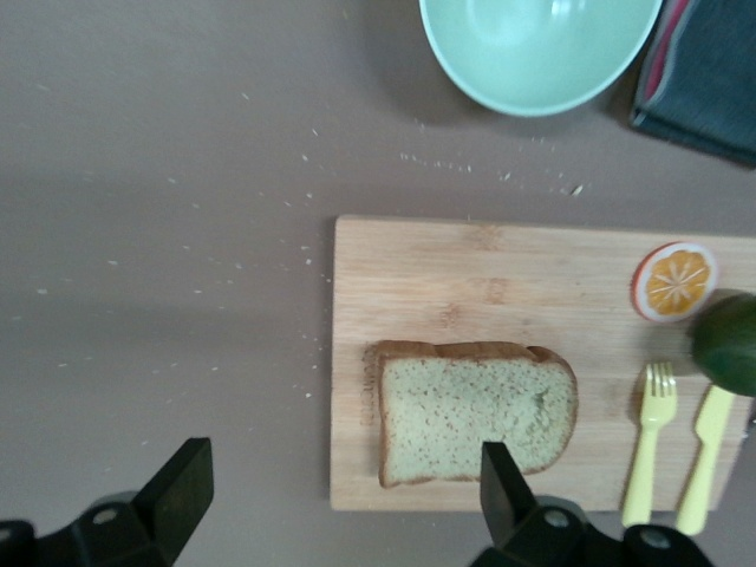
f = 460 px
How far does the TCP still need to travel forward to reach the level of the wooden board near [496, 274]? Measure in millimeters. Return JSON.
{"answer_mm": 149}
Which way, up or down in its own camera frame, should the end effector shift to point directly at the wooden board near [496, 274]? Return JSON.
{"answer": "up"}
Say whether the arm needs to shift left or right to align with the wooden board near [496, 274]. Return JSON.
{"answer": "right"}
